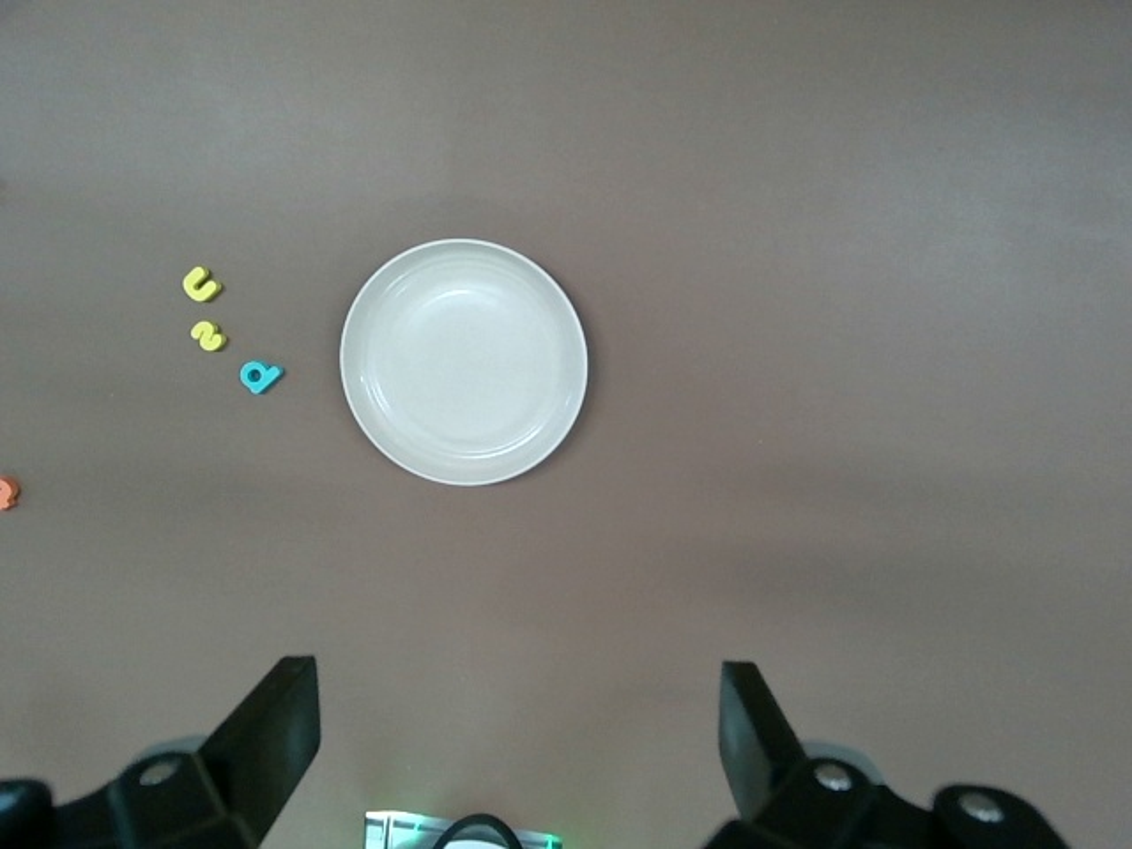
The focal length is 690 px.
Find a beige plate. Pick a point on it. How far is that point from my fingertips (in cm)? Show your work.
Where the fingertips would meet: pixel (525, 676), depth: about 16.4 cm
Beige plate: pixel (464, 361), depth: about 56.9 cm
Forward = object depth - fingertip depth = 56.9 - 16.4 = 40.5 cm
Right of the fingertips: about -7.7 cm
Down from the fingertips: about -11.4 cm
Distance = sqrt(forward^2 + right^2 + down^2) = sqrt(40.5^2 + (-7.7)^2 + (-11.4)^2) = 42.8 cm
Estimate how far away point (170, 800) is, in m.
0.097
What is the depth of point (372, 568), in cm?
61.8
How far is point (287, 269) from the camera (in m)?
0.560
